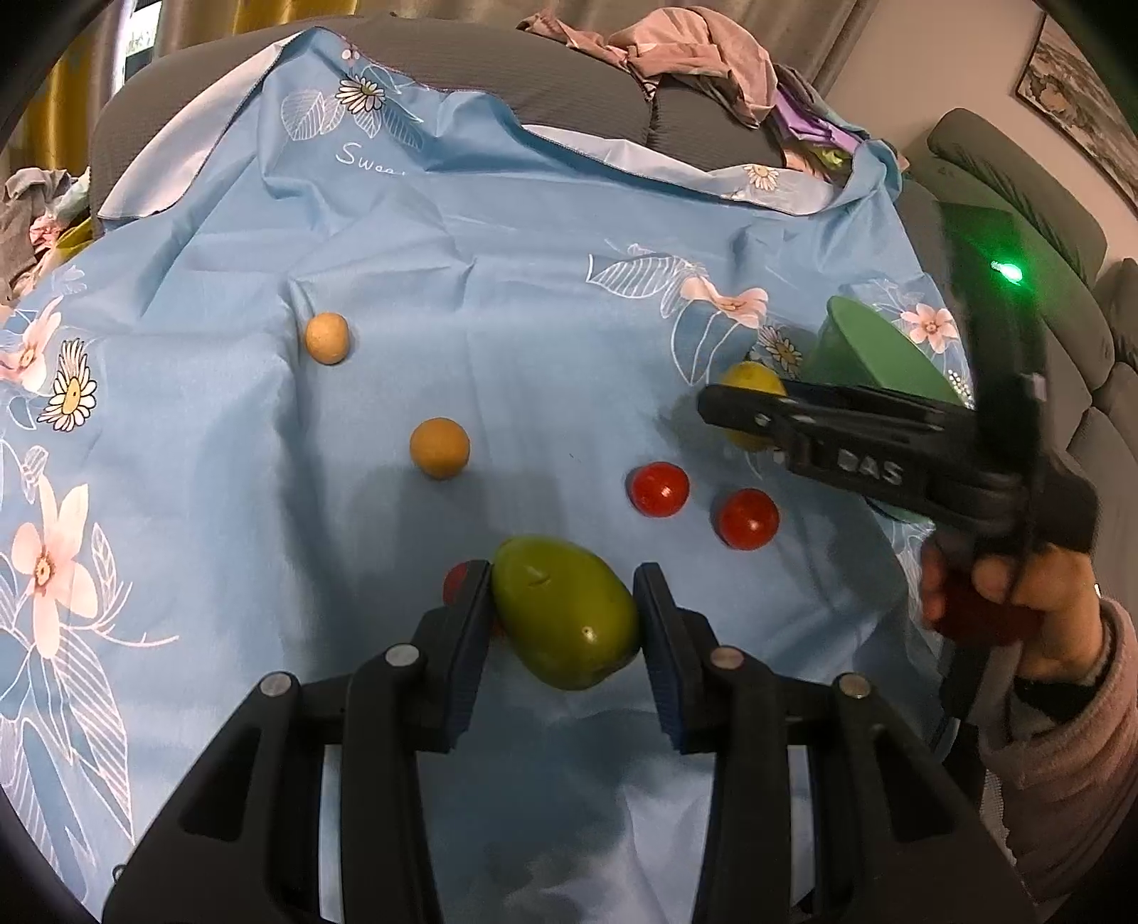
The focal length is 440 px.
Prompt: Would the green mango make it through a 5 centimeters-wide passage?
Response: Yes.

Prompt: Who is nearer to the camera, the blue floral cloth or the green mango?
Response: The green mango.

